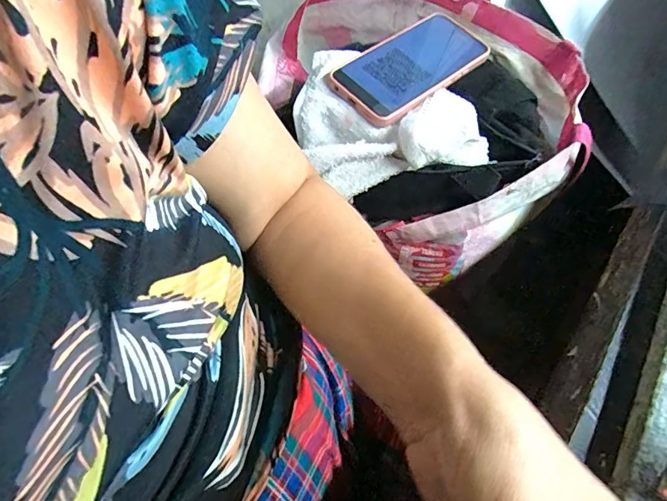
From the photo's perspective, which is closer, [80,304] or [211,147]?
[80,304]

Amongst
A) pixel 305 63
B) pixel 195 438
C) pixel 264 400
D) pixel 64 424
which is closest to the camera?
pixel 64 424

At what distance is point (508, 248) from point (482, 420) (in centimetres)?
34.8

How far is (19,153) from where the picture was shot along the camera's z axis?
0.16 m

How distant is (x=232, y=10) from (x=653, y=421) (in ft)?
0.97

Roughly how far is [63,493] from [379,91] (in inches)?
14.59

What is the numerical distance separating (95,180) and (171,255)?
0.163 ft

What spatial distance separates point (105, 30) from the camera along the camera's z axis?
0.552ft

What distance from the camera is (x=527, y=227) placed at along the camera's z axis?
0.46 meters

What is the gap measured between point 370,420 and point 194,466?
235 millimetres

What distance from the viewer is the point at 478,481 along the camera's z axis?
152mm

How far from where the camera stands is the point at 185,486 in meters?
0.23

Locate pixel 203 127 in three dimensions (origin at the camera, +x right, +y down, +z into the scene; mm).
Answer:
(-66, -62, 221)

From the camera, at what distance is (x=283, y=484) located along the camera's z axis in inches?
11.57

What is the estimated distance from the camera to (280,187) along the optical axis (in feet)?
0.94

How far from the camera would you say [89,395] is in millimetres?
199

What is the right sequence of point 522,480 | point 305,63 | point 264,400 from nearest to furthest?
point 522,480, point 264,400, point 305,63

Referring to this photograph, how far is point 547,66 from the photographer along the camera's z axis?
0.47m

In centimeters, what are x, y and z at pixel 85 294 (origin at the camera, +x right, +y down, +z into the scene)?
(-10.9, 2.0, 19.2)

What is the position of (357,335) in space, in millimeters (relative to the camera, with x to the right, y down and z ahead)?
(14, 47, 239)

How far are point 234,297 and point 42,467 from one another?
0.12 meters

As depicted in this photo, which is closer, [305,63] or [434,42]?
[434,42]

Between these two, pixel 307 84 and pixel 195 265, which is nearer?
pixel 195 265
